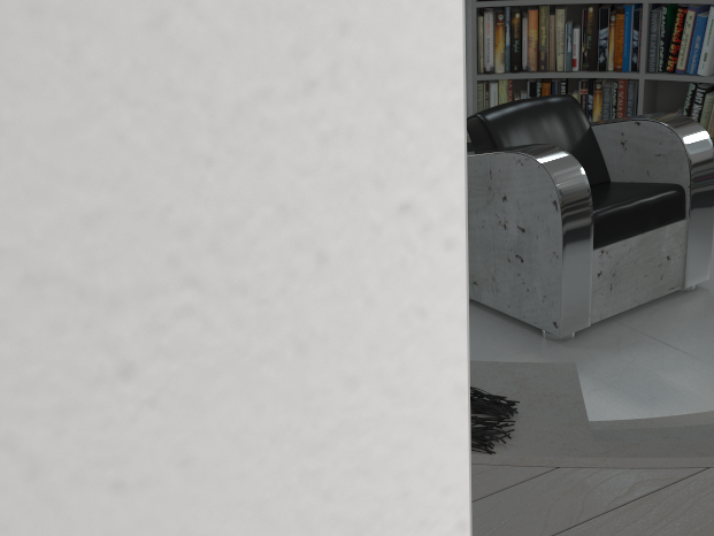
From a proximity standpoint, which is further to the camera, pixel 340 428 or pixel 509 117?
pixel 509 117

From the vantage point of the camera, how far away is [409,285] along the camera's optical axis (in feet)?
1.00

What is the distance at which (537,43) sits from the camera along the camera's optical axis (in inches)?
222

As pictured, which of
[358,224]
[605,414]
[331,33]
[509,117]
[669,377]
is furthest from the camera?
[509,117]

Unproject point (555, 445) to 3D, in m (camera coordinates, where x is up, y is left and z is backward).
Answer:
(-0.34, -0.39, -1.96)

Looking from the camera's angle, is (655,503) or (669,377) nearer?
(655,503)

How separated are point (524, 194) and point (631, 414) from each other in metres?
0.86

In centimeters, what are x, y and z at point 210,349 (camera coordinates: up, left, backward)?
(-2, 4, -28)

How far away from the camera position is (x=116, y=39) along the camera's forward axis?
0.24 meters

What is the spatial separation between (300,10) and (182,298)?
8 cm

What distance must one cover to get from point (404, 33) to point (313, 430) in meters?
0.12

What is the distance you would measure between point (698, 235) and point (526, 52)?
2.13m

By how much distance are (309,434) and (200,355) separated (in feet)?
0.15

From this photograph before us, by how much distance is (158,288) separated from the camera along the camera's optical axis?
10.4 inches

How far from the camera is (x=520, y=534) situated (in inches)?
55.8

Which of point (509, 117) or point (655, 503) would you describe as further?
point (509, 117)

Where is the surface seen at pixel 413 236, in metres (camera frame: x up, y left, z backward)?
(0.01, -0.02, -0.30)

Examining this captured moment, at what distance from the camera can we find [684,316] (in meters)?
3.75

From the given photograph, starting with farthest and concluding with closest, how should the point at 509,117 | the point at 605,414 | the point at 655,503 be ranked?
the point at 509,117 → the point at 605,414 → the point at 655,503

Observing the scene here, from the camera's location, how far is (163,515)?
0.93 ft

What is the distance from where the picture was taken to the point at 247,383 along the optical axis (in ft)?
0.93

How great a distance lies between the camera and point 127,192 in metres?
0.25

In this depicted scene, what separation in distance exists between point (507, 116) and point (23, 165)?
3793 millimetres
